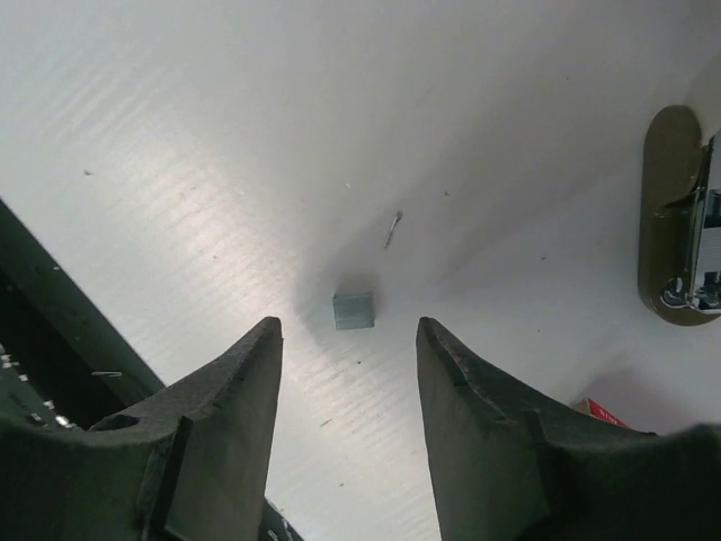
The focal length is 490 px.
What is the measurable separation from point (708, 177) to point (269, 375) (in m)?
0.124

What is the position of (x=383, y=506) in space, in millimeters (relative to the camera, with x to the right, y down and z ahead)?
(9, 90, 184)

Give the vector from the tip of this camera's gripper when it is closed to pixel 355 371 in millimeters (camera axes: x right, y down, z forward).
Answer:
(2, 18, 20)

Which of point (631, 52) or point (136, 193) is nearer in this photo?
point (631, 52)

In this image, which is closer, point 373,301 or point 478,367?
point 478,367

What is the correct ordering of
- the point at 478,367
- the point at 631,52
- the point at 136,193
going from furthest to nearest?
1. the point at 136,193
2. the point at 631,52
3. the point at 478,367

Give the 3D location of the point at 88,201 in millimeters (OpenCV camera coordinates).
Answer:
(-91, -23, 161)

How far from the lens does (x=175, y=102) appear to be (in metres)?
0.150

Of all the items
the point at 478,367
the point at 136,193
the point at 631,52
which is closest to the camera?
the point at 478,367

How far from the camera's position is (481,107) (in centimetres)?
14.5

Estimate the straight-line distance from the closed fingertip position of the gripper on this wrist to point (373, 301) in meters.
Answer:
0.017

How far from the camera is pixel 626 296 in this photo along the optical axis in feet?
0.512

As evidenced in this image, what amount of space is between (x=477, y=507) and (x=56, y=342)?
17.1cm

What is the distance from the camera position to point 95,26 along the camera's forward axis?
5.75 inches

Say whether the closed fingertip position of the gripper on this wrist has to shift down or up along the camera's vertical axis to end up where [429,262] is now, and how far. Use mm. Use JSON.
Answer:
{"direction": "up", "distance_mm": 20}

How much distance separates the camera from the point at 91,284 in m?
0.168

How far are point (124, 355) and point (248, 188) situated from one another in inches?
3.21

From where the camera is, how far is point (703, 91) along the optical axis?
0.121 meters

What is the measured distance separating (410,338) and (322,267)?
0.126ft

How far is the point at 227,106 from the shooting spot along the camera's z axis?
15.0 centimetres

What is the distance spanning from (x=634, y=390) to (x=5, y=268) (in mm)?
229

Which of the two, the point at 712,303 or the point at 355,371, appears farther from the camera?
the point at 355,371

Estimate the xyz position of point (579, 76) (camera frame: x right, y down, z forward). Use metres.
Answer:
(0.064, -0.056, 0.140)

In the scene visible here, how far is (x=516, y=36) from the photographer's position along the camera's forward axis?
139 millimetres

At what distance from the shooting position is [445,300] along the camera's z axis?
161 mm

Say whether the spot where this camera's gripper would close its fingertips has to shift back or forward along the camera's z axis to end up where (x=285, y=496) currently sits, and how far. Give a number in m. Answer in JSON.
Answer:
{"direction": "forward", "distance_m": 0.036}

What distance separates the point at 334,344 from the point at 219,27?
0.106m
